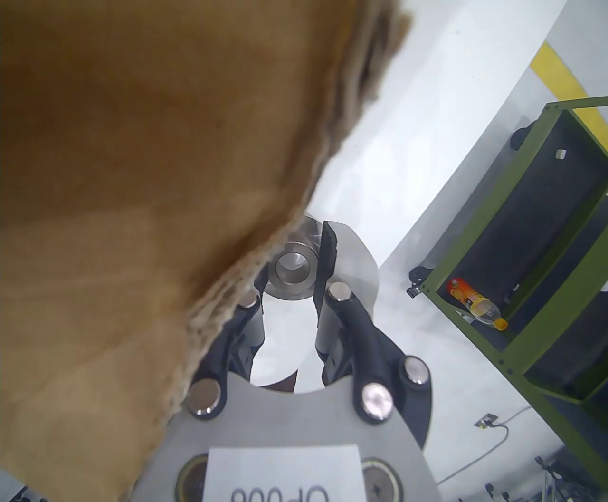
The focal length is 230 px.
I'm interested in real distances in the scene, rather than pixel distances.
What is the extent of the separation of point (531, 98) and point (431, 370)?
1.190m

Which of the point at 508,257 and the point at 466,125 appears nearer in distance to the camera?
the point at 466,125

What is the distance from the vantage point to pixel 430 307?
37.25 inches

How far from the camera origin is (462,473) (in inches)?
58.00

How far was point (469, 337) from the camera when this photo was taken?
54.5cm

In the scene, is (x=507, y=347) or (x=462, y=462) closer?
(x=507, y=347)

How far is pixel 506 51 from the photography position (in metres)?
0.119

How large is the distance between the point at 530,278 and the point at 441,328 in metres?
0.402

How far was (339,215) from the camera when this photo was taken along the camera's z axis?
0.155 metres

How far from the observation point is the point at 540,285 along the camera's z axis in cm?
71.0

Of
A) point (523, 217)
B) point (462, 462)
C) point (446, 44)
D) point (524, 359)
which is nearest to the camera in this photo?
point (446, 44)

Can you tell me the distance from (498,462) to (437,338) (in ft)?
5.343

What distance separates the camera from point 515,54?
0.390 ft

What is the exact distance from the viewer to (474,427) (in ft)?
4.181

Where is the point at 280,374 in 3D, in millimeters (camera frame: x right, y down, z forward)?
(-14, 124, 209)

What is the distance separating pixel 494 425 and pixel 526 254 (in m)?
1.351

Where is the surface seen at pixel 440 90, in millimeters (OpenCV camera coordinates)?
(86, -89, 127)

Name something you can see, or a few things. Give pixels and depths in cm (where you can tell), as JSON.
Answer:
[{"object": "orange-capped bottle", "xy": [478, 304], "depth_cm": 64.8}, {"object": "shiny metal cylinder", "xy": [289, 272]}, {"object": "green cart", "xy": [476, 267], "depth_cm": 71.8}]
